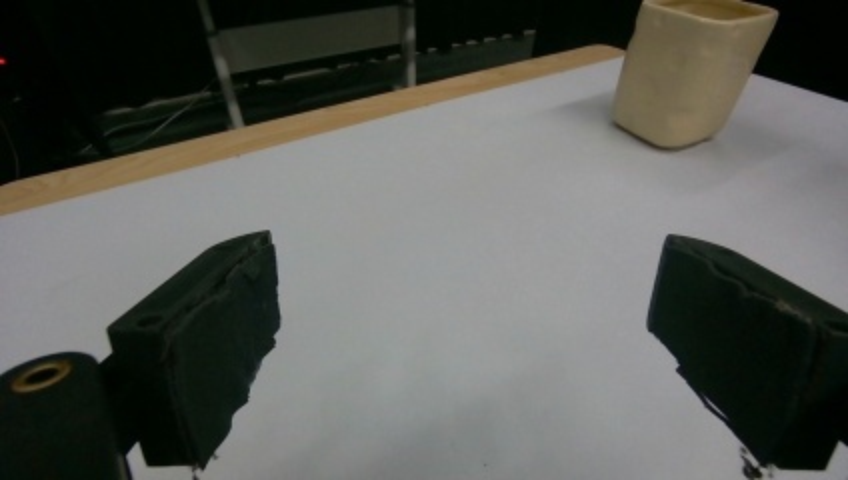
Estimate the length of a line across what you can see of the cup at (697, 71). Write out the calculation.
Physical span ≈ 10.0 cm
Opposite edges: (629, 50), (743, 86)
Span in pixels = √((743 - 629)² + (86 - 50)²) = 120 px
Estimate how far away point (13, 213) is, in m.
0.347
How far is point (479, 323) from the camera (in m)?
0.246
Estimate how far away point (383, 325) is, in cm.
24.5
